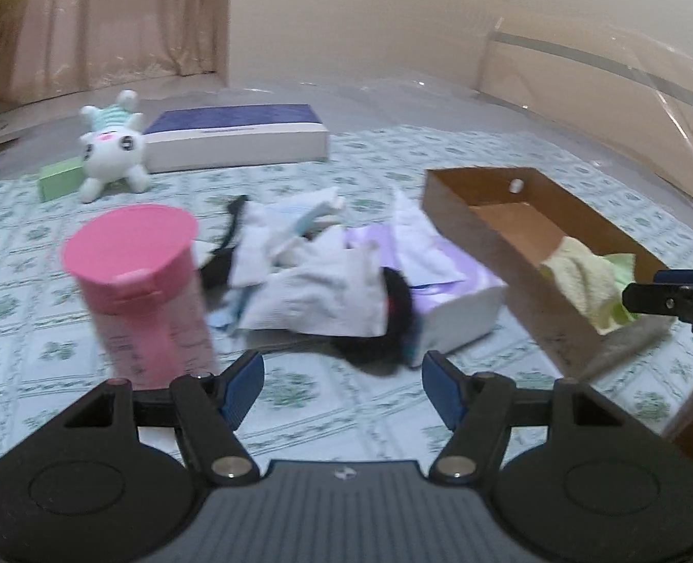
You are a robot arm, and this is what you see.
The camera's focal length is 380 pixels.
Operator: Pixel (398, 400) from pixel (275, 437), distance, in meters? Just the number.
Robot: 0.097
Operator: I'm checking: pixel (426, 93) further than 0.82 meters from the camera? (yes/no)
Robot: yes
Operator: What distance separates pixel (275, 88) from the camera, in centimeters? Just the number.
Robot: 122.4
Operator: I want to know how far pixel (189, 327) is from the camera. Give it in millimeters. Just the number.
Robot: 232
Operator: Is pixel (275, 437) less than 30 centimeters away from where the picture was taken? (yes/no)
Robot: yes
